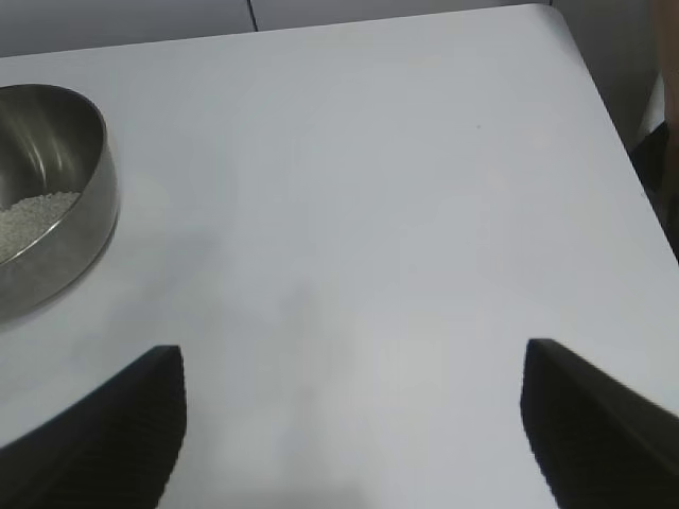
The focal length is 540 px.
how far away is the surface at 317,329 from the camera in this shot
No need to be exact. 38 centimeters from the camera.
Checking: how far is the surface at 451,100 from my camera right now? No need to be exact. Around 53 centimeters.
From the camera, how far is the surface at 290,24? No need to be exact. Estimated at 69 centimeters.
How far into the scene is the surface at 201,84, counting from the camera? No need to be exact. Close to 58 centimeters.
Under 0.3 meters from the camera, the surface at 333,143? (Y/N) N.
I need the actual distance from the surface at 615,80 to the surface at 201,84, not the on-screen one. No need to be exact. Just about 52 centimeters.
